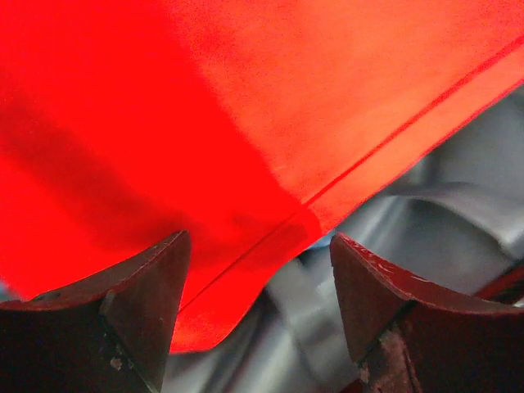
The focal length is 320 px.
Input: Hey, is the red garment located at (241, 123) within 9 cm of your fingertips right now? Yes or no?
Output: yes
